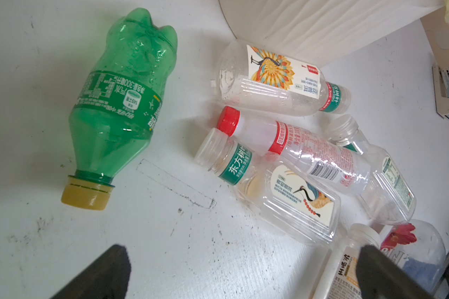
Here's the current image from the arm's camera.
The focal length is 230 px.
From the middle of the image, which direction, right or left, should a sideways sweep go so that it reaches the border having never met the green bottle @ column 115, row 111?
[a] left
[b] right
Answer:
[b]
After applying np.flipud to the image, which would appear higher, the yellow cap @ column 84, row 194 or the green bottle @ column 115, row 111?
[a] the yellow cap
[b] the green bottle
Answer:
[a]
